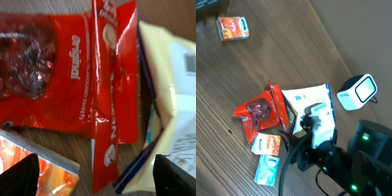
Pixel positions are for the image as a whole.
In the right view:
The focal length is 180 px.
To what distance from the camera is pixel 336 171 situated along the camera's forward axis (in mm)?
321

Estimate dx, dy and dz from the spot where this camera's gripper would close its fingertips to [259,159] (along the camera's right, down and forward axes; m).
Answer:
(-0.071, 0.125, 0.352)

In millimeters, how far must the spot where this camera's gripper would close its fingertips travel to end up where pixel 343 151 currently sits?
277

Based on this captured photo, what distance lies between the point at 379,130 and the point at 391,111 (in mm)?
597

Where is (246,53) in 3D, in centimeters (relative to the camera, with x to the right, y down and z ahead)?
(-13.0, -12.0, 46.5)

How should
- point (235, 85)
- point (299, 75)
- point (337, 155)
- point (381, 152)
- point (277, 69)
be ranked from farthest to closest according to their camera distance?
1. point (299, 75)
2. point (277, 69)
3. point (235, 85)
4. point (337, 155)
5. point (381, 152)

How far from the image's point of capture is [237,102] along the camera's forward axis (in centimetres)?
43.5

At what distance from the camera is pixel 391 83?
0.731m

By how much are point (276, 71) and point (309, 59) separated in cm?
14.7

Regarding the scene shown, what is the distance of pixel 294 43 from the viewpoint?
0.583m

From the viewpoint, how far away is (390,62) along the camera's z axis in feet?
2.233

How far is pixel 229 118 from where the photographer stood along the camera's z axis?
41.7 cm

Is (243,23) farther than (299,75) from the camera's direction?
No

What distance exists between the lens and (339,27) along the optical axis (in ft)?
2.253

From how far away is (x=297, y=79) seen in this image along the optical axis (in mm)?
576

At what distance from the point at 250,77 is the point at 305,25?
297 mm

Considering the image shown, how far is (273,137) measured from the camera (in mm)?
458

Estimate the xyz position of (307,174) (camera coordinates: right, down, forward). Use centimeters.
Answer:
(4.1, 23.9, 56.5)

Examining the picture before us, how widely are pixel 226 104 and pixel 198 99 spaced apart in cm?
6.8

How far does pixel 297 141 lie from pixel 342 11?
506 millimetres

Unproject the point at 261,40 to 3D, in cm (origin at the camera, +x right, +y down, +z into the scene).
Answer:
(-9.4, -16.6, 50.1)

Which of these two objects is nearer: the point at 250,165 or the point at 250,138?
the point at 250,138

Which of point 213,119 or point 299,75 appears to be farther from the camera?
point 299,75

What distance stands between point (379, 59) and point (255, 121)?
20.55 inches

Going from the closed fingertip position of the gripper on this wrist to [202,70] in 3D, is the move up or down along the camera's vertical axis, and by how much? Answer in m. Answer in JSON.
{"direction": "up", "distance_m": 0.099}

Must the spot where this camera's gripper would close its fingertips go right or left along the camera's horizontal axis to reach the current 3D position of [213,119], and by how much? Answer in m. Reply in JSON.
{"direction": "left", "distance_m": 0.173}

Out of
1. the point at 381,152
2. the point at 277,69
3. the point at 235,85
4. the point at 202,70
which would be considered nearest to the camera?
the point at 381,152
